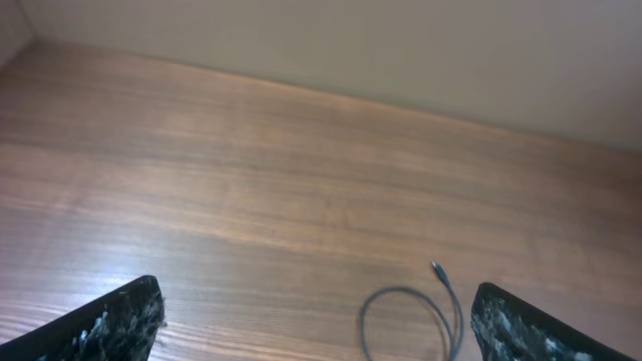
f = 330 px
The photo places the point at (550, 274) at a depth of 54.0cm.
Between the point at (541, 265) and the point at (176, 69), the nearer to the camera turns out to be the point at (541, 265).
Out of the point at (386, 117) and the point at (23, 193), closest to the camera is the point at (23, 193).
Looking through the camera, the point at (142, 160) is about 52.9cm away.
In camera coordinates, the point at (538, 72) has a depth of 64.6cm.
